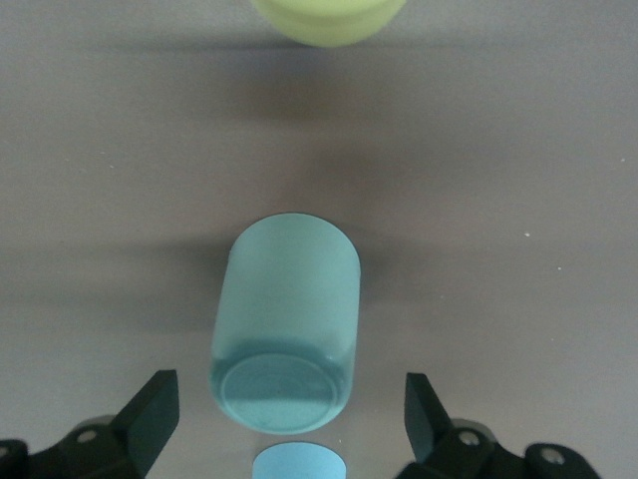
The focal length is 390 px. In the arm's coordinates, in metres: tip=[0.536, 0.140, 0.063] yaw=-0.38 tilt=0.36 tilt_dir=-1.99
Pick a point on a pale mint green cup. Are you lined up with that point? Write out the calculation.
Pale mint green cup: at (284, 336)
Spot straight below the gripper: (296, 381)
Offset right in the picture ≈ -0.002 m
Offset up in the picture ≈ 0.034 m
Picture right, in the arm's axes = (cos(yaw), sin(yaw)) = (cos(-0.38), sin(-0.38)) = (0.929, -0.371)
Picture up, in the arm's axes = (-sin(yaw), cos(yaw)) = (0.371, 0.929)
Move = offset right × picture right + offset up × picture up = -0.002 × (0.929, -0.371) + 0.034 × (0.371, 0.929) = (0.011, 0.032) m
New position = tip + move = (0.536, 0.140) + (0.011, 0.032) = (0.547, 0.172) m
Length of the move = √(0.011² + 0.032²) = 0.034 m
Lined up (within 0.02 m)? 0.034 ≥ 0.02, so no
